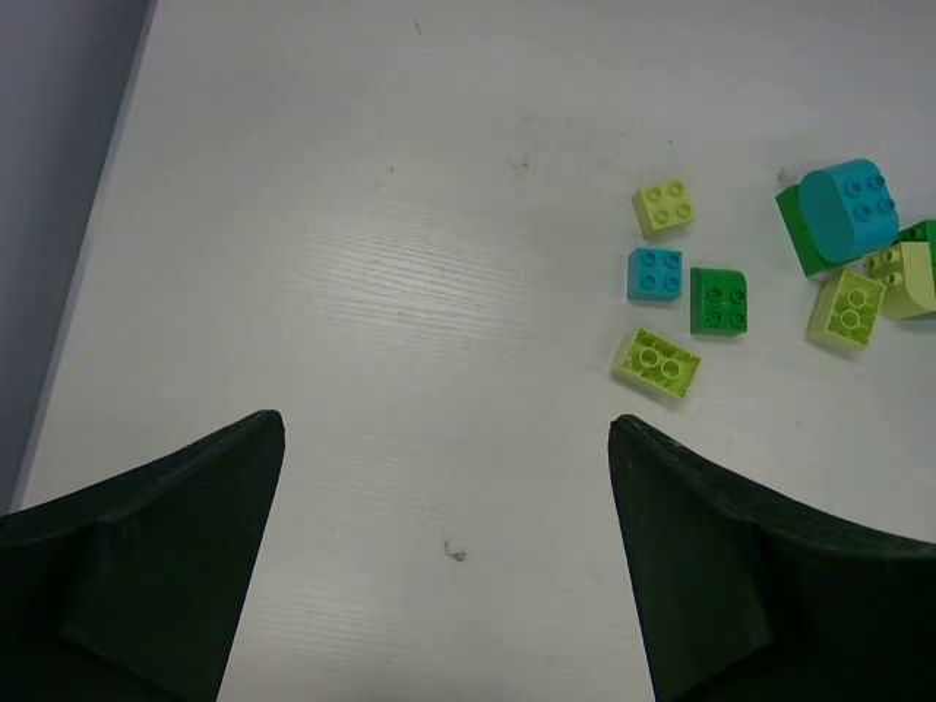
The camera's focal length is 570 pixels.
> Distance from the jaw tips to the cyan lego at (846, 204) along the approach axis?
about 8.6in
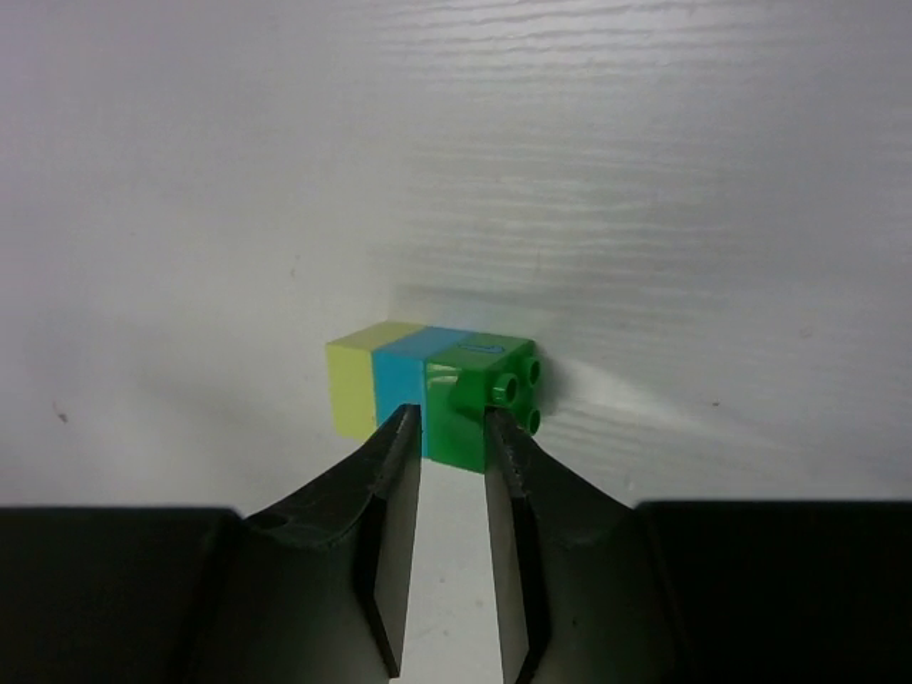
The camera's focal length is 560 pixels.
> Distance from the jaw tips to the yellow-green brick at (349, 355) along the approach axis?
about 1.1in
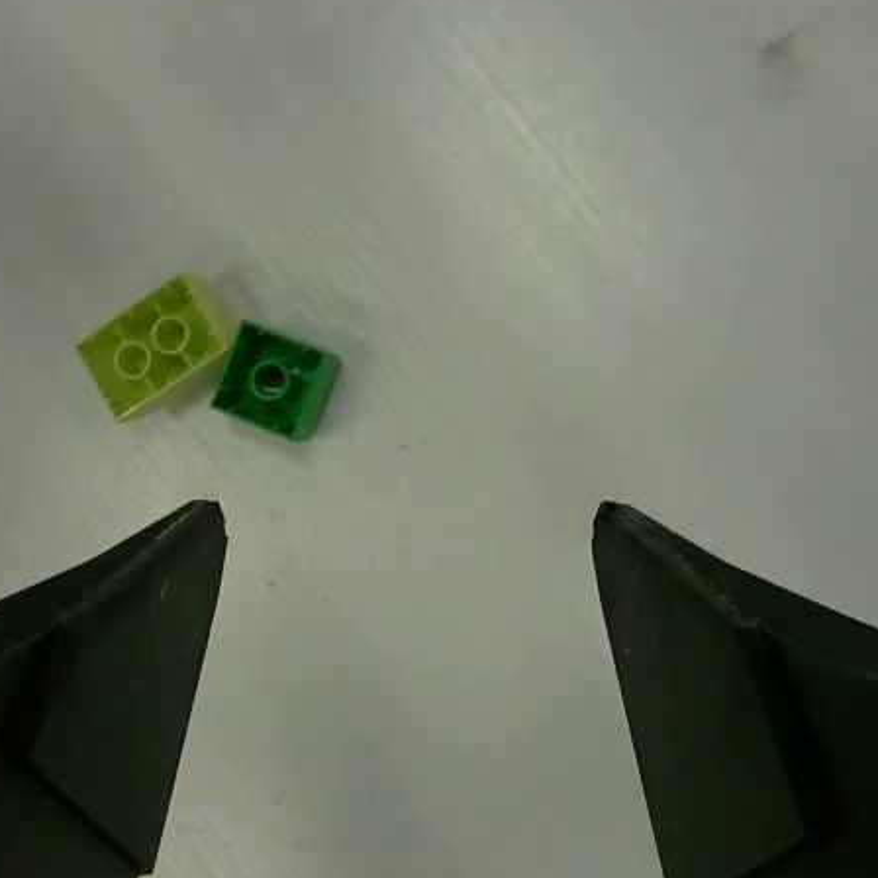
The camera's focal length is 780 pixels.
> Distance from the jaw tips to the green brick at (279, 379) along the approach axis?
about 3.9in
